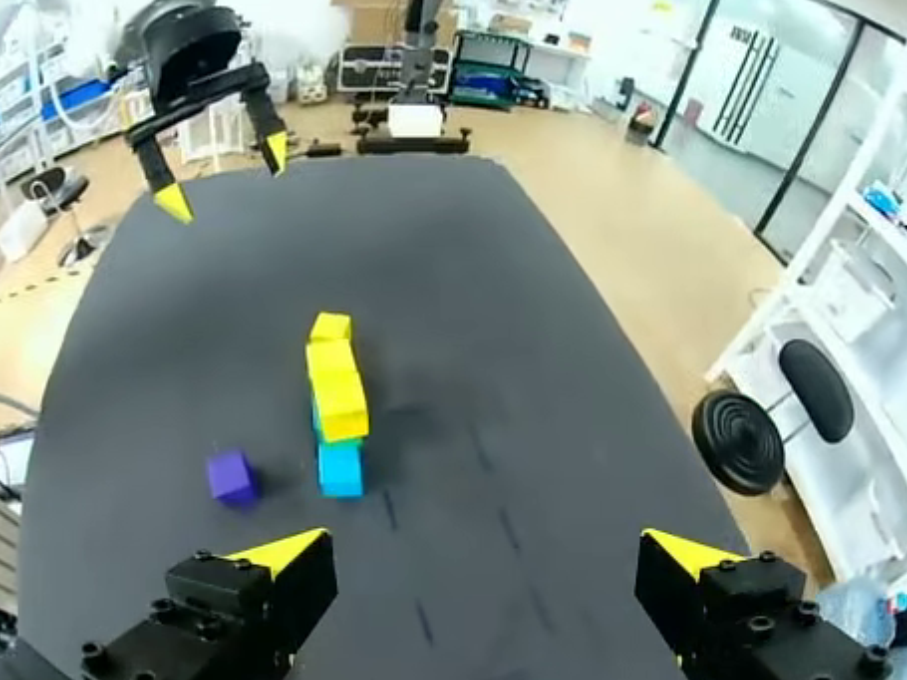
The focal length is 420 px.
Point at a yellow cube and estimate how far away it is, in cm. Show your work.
Position in the image: (339, 391)
Opposite edges: (335, 372), (347, 439)
Apparent span = sqrt((347 - 335)**2 + (439 - 372)**2) = 68 px
Real span ~ 4.3 cm
Distance = focal length * real span / apparent span = 420 * 4.3 / 68 = 26.6 cm
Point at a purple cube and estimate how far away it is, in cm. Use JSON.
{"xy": [230, 473], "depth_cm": 25.2}
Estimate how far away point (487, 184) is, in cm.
64.0
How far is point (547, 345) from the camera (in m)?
0.438
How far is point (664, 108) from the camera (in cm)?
347.0
